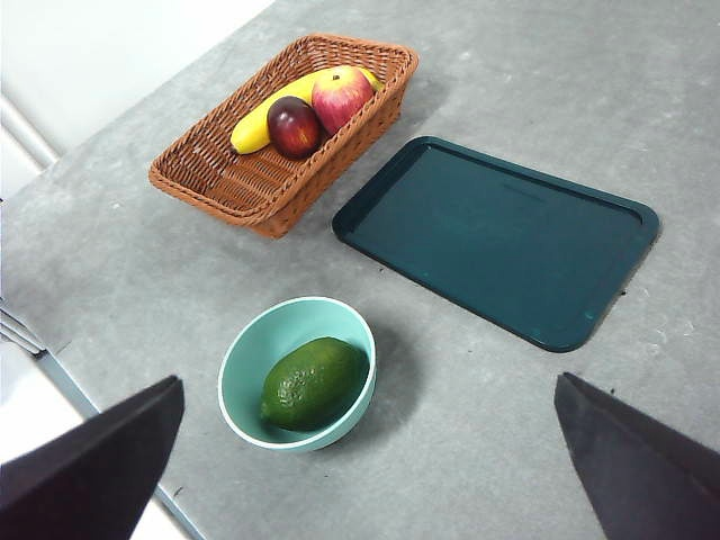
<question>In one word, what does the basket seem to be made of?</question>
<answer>Wicker</answer>
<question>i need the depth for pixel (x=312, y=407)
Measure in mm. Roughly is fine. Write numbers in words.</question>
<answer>Three hundred sixty-seven millimetres.</answer>
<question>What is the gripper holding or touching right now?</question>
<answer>The gripper isn't holding or touching anything.</answer>
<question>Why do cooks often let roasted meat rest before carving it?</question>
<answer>Resting helps the meat hold on to its juices when it is cut.</answer>
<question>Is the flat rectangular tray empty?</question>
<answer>Yes, it's empty.</answer>
